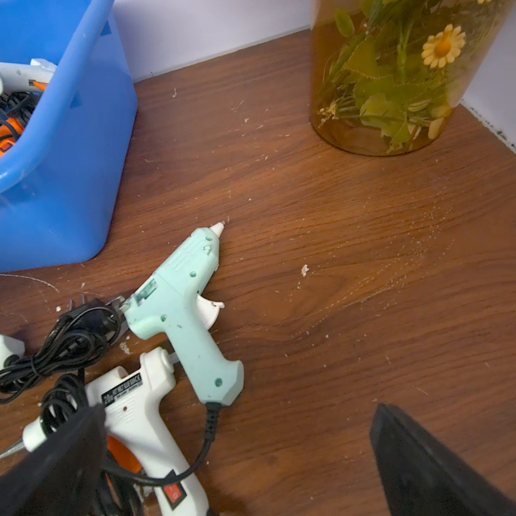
Which way is the mint gun near (185, 312) from the fingertips, left or right, and how far? I need it in cm. Roughly is fine. Leave out the unit. Use signs: + is right.
-4
What's the remaining forward stroke to the mint gun near (185, 312)? I need it in cm. Roughly is fine. Leave out the unit.
11
